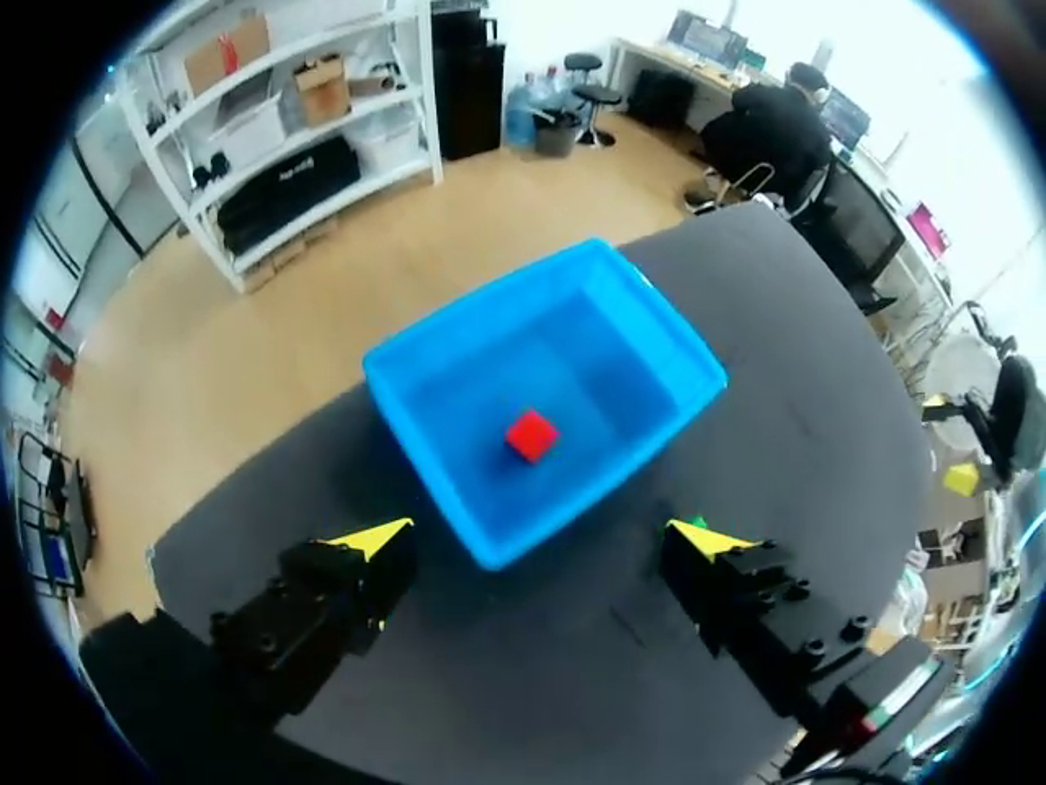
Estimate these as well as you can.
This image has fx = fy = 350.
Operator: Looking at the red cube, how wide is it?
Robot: 1.2 inches.
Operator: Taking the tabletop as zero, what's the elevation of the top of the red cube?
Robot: 1.5 inches.
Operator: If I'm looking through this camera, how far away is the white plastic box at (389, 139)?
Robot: 41.8 inches.
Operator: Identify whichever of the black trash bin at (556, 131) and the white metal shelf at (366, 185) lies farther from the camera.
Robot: The black trash bin.
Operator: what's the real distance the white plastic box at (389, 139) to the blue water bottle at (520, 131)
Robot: 30.5 inches.
